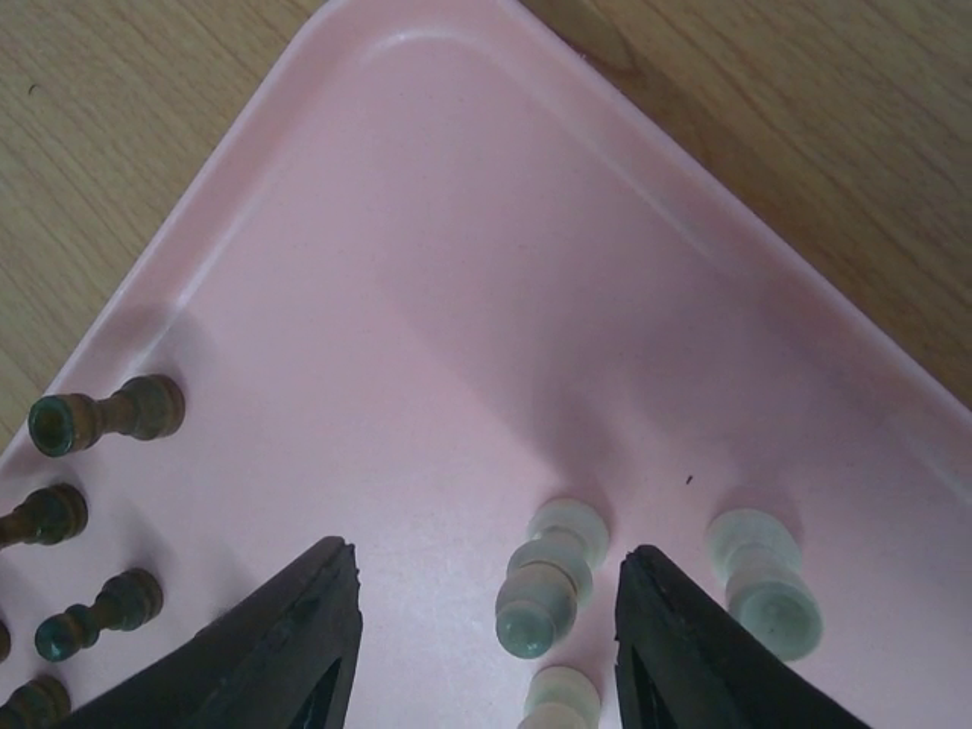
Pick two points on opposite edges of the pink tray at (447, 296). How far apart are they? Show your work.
Actual size ≈ 18.8 cm
Edge pixels: (66, 364), (915, 364)
Apparent size = 915 − 66 = 849 px
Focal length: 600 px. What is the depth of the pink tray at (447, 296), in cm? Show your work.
Distance = focal length × actual size / apparent size = 600 × 18.8 / 849 = 13.3 cm
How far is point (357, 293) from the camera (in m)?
0.139
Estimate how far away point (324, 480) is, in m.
0.146
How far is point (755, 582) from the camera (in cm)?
9.1
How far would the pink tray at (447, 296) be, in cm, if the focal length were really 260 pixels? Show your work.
Distance = focal length × actual size / apparent size = 260 × 18.8 / 849 = 5.8 cm
